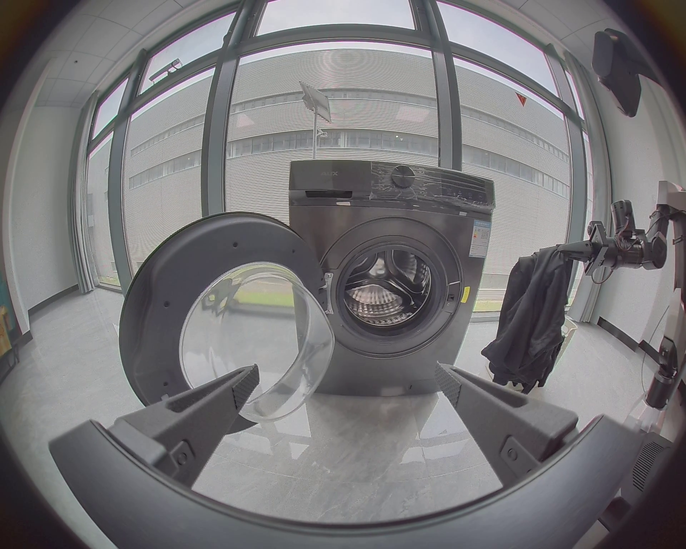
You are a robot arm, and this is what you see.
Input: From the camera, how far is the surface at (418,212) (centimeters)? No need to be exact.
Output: 45
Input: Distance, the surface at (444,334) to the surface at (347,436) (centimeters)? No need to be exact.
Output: 49
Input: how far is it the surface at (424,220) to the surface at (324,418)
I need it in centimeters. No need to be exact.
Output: 75
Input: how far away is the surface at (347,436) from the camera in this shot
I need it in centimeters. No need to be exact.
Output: 52
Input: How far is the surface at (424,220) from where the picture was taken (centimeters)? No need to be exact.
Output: 46
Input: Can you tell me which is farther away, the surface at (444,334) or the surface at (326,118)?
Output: surface at (326,118)
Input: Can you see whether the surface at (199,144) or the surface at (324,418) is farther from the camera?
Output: surface at (199,144)
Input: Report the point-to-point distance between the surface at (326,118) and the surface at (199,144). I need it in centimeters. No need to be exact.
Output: 86
